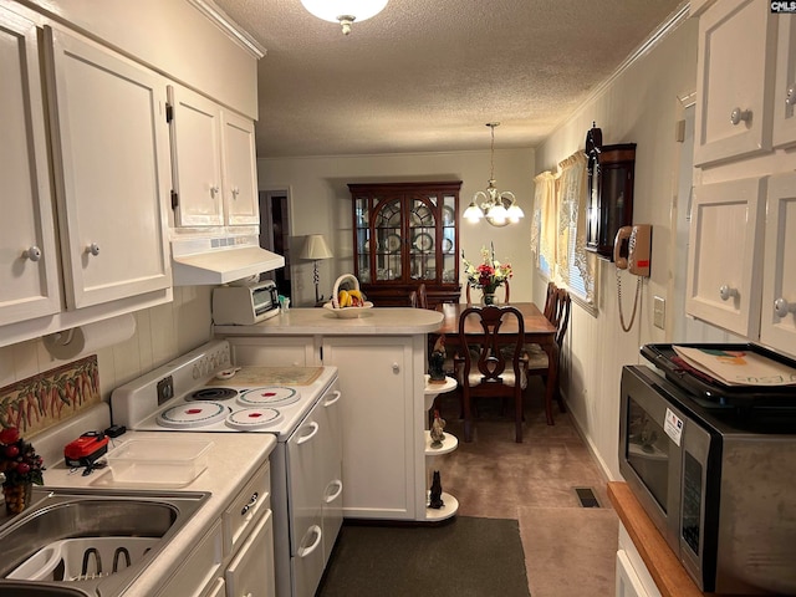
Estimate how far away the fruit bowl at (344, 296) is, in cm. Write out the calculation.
Edges: (339, 276), (363, 316)
Physical size ≈ 23.9 cm
Size in pixels = √((363 - 339)² + (316 - 276)²) = 47 px
Focal length ≈ 570 px
Depth = focal length · physical size / size in pixels = 570 · 23.9 / 47 = 289.9 cm
